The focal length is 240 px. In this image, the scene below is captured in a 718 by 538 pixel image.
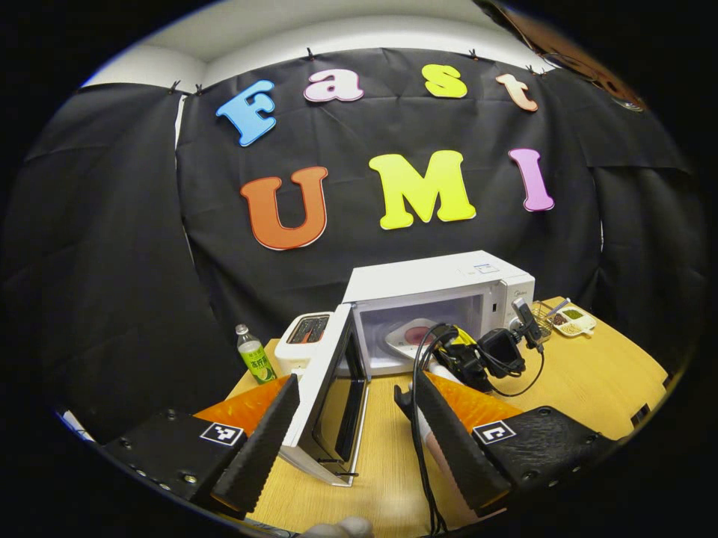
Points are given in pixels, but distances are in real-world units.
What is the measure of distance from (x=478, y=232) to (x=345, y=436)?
0.769 metres

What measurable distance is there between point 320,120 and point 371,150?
0.224 meters

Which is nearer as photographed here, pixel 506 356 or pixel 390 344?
pixel 506 356

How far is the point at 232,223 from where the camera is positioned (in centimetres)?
71.5

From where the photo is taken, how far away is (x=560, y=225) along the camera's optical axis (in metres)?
0.684

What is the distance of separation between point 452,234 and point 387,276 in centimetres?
35.3

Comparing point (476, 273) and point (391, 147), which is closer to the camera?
point (476, 273)

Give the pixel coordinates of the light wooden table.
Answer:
(581, 373)

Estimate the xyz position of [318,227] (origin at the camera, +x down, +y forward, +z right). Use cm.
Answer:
(-15.0, 74.1, -12.7)

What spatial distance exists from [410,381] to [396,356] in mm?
81

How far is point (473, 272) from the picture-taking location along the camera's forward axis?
47.6 centimetres

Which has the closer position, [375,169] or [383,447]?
[383,447]

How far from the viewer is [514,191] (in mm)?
692

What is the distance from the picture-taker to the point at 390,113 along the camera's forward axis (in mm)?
668

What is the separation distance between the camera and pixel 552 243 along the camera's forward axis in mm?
706

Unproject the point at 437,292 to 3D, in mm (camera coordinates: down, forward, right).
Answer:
(49, 418, 144)

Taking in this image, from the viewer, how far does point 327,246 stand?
2.476 ft

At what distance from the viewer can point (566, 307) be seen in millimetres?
561
